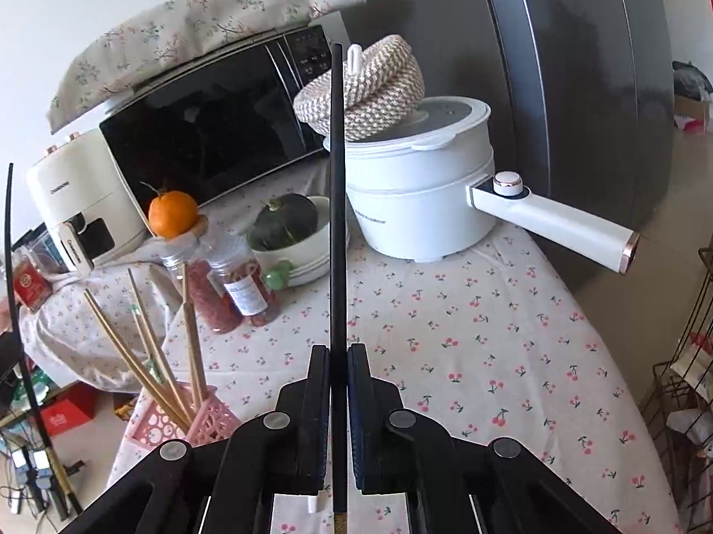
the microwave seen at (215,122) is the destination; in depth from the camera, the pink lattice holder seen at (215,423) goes farther
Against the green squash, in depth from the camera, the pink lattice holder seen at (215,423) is closer.
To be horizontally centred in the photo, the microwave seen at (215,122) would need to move right.
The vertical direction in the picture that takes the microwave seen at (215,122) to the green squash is down.
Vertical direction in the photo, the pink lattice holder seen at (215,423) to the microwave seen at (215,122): up.
